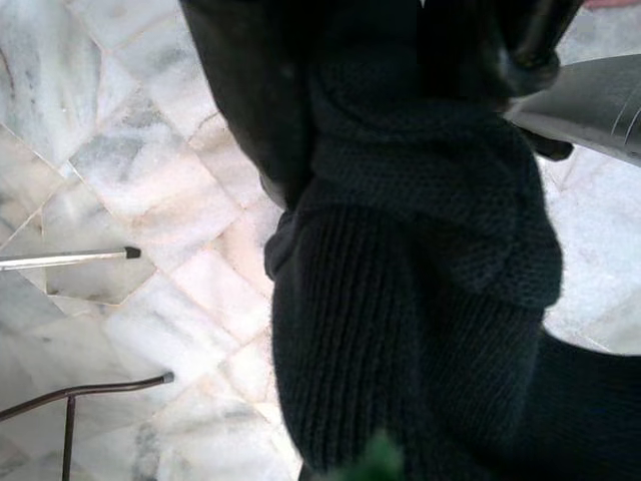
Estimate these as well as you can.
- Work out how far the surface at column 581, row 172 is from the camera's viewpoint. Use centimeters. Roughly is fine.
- 81 centimeters
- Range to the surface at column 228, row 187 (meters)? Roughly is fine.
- 0.88 meters
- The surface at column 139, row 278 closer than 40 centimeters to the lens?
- No
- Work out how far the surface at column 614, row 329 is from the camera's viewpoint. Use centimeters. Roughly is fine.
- 90 centimeters
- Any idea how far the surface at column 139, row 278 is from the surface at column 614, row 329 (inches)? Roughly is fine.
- 44 inches
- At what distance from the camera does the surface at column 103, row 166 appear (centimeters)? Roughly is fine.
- 89 centimeters
